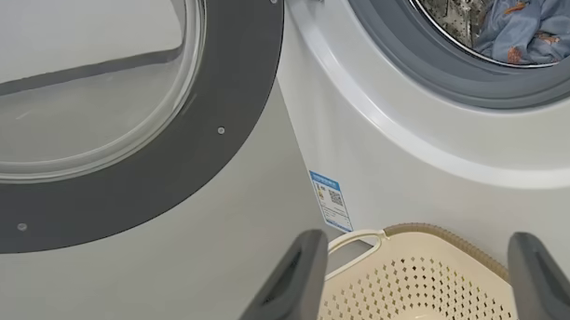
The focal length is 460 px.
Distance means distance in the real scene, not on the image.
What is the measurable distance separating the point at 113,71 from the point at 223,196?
511mm

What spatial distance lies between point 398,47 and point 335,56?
9.5 cm

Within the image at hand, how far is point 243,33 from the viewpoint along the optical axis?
1.620 ft

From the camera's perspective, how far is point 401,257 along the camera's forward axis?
1.802 feet

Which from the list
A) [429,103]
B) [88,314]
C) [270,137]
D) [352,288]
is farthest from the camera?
[270,137]

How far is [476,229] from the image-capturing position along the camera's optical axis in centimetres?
48.3

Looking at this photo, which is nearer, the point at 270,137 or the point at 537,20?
the point at 537,20

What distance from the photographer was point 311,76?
1.884 feet

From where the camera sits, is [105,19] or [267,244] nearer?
[105,19]

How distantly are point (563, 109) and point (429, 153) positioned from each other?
165 mm

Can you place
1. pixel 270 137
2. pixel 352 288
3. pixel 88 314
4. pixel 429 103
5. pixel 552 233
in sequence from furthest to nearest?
pixel 270 137 > pixel 88 314 > pixel 352 288 > pixel 429 103 > pixel 552 233

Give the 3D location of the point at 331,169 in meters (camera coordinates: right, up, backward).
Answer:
(0.067, -0.015, -0.665)

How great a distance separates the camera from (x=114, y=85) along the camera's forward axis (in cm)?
46.6

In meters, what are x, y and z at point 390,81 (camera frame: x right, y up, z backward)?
(0.115, 0.087, -0.496)

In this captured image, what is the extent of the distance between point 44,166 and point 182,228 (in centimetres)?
44.5

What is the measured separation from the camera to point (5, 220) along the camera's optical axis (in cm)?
47.6

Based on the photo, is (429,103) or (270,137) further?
(270,137)

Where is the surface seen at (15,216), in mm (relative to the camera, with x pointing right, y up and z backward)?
(-238, -52, -476)

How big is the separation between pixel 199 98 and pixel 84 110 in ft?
0.33

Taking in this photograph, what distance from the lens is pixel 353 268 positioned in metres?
0.54

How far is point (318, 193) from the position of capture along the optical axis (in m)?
0.74

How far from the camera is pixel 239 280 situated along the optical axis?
0.73 meters

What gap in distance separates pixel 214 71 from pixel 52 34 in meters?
0.14
